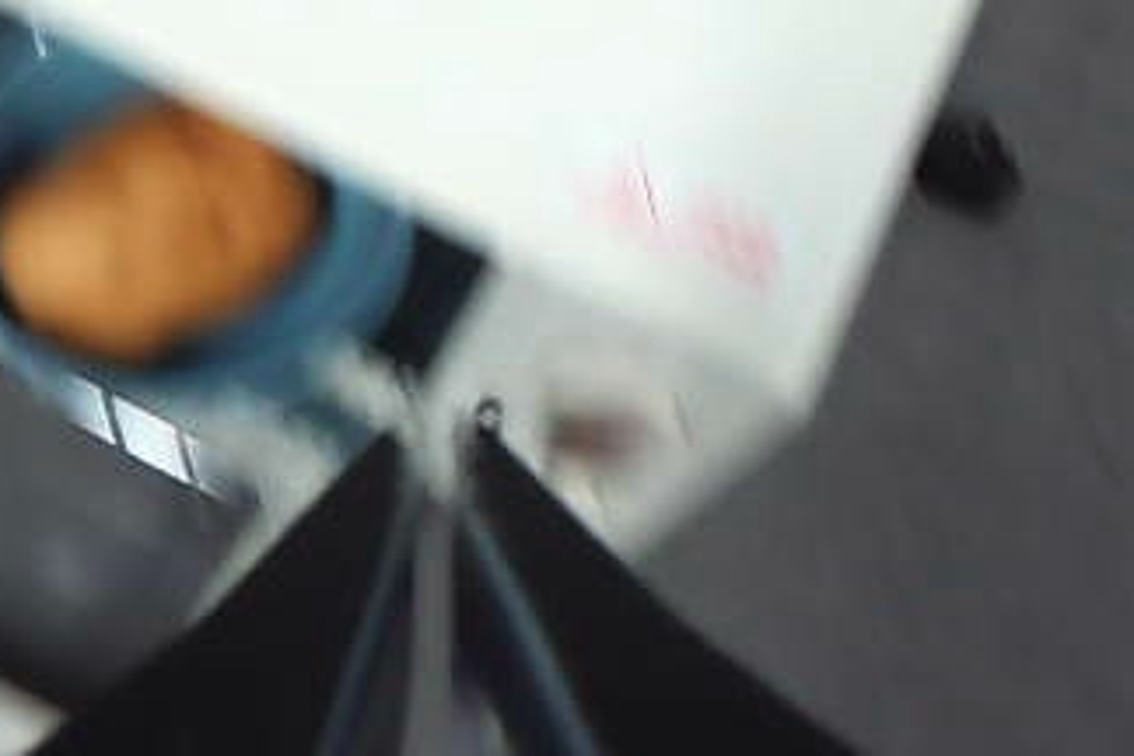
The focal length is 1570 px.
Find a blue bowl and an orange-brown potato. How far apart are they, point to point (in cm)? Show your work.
Blue bowl: at (29, 96), depth ≈ 40.3 cm
Orange-brown potato: at (162, 222), depth ≈ 39.6 cm
Gap in the image plane ≈ 4.8 cm
Depth gap = 40.3 - 39.6 = 0.7 cm
Straight-line distance = √(gap in the image plane² + depth gap²) = √(4.8² + 0.7²) = 4.9 cm
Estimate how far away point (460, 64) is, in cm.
35.6
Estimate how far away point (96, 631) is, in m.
0.48
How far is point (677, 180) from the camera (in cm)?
35.3
